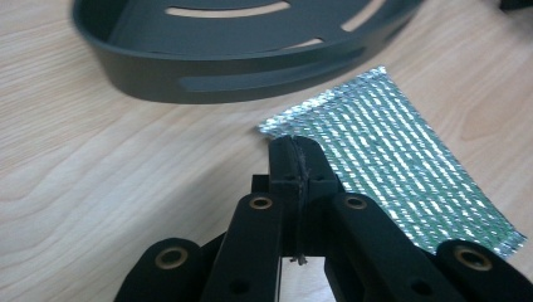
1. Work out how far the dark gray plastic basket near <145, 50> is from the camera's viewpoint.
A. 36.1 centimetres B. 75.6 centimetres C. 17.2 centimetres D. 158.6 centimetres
C
